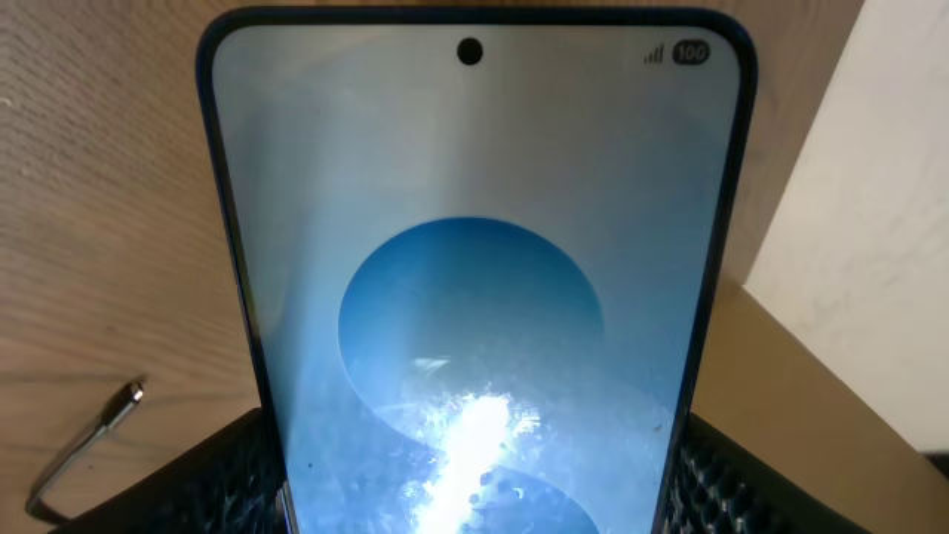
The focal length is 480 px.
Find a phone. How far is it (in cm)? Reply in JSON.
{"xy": [476, 156], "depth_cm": 7.0}
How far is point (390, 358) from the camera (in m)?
0.082
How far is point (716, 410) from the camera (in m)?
0.868
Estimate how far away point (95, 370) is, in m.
0.246
